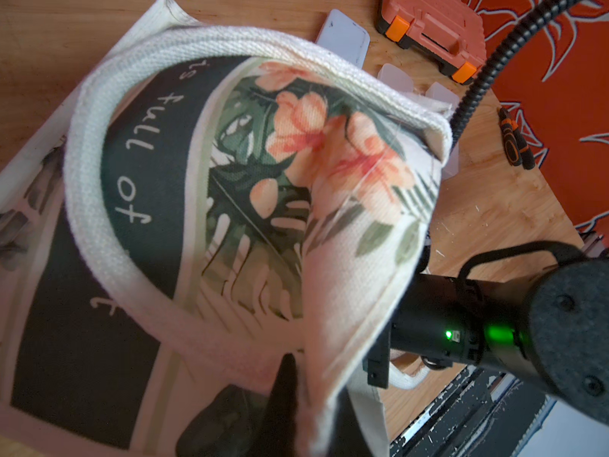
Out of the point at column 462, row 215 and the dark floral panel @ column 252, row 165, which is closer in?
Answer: The dark floral panel @ column 252, row 165.
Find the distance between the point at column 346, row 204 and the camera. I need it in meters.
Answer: 0.093 meters.
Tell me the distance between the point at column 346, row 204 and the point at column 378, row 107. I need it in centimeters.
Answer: 5.1 centimeters.
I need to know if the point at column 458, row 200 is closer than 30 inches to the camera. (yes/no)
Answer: Yes.
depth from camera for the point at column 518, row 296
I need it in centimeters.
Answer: 14.8 centimeters.
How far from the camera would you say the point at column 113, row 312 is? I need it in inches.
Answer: 4.7 inches.
